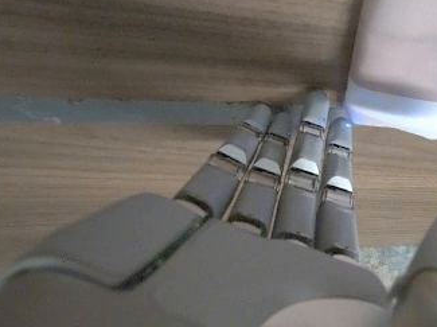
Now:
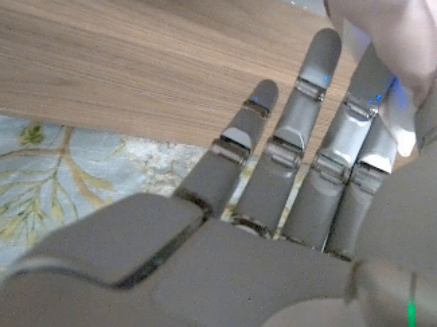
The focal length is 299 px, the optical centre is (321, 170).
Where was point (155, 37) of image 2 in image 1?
[391, 179]
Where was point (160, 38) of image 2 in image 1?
[395, 179]
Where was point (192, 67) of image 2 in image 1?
[410, 194]
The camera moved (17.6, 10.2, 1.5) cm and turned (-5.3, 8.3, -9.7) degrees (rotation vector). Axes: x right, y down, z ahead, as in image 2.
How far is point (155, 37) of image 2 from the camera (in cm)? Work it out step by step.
In image 1: (391, 179)
Lens distortion: small, but non-square pixels can throw off triangulation
Depth ~ 27.2 cm
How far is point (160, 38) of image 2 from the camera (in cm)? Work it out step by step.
In image 1: (395, 179)
Lens distortion: small, but non-square pixels can throw off triangulation
Depth ~ 27.4 cm
